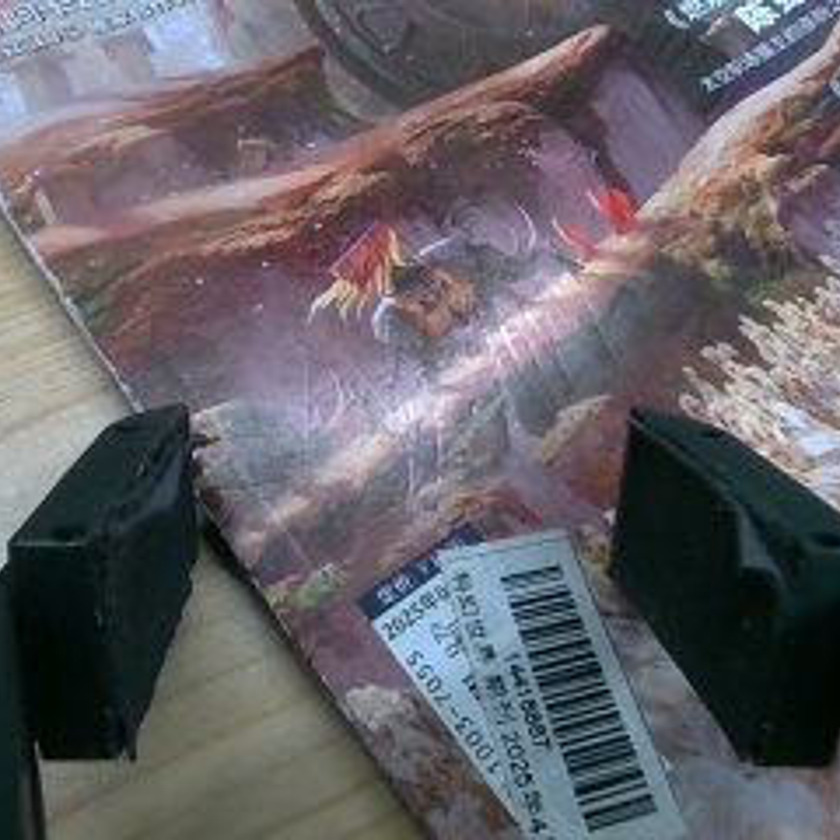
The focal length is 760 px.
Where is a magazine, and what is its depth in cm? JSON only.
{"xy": [502, 264], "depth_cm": 11.8}
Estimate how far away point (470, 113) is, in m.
0.136
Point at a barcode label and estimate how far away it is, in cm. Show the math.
Location: (544, 673)
Opposite edges: (488, 715), (622, 675)
Size in pixels = sqrt((622 - 488)^2 + (715 - 675)^2) = 140 px
Actual size: about 1.7 cm
Distance from the camera = focal length * actual size / size in pixels = 760 * 1.7 / 140 = 9.2 cm
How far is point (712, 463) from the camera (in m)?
0.077
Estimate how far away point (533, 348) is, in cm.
11.0
